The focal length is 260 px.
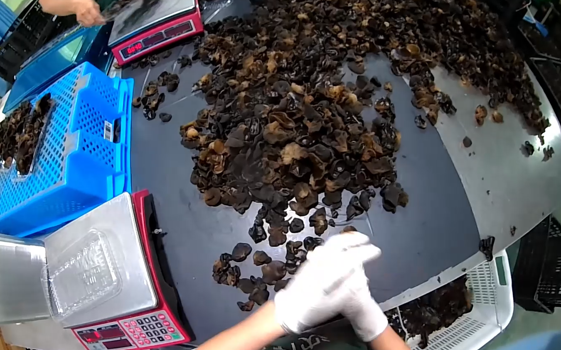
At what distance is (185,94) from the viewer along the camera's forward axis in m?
0.601

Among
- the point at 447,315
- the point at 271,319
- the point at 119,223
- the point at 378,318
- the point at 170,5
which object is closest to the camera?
the point at 271,319

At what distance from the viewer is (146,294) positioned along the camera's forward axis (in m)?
0.350

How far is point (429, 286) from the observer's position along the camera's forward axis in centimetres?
42.1

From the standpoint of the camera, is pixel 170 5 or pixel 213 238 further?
pixel 170 5

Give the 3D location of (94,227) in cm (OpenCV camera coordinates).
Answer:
(-35.5, 9.1, 38.8)

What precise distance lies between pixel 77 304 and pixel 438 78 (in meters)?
1.035

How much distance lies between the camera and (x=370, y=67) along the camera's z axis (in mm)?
583

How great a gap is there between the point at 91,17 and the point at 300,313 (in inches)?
34.98

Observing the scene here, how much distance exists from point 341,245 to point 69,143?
54.4 cm

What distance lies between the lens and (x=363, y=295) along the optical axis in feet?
1.140

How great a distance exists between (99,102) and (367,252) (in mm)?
661

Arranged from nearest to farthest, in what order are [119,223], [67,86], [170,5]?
[119,223]
[67,86]
[170,5]

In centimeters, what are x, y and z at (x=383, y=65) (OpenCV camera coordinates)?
(27.1, -28.9, 58.3)

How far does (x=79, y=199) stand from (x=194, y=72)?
0.434 m

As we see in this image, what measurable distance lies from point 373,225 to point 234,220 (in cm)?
27.1

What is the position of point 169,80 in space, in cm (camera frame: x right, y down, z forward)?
(-28.5, -26.0, 60.1)

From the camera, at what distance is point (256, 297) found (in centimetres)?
42.6

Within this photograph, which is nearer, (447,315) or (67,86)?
(67,86)

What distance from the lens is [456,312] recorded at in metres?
0.769

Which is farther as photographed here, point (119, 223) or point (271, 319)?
point (119, 223)

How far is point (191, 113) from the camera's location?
1.916 ft

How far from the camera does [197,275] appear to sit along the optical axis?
1.485 ft
